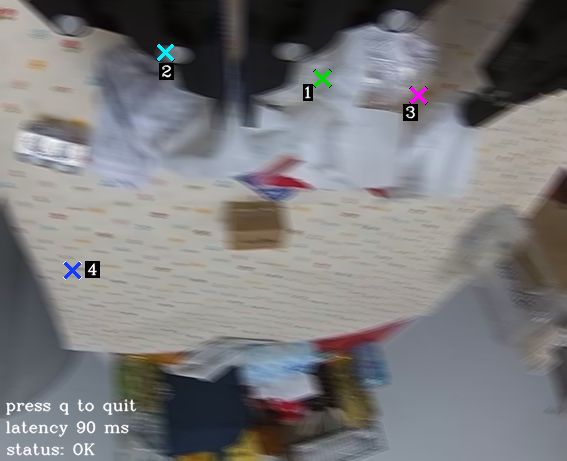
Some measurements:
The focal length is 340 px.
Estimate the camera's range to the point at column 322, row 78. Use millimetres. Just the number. 150
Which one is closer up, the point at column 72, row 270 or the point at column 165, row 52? point at column 165, row 52
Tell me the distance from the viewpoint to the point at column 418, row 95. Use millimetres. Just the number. 231
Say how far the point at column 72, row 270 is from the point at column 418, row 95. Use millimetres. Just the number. 364
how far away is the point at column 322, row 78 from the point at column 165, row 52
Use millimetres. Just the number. 96
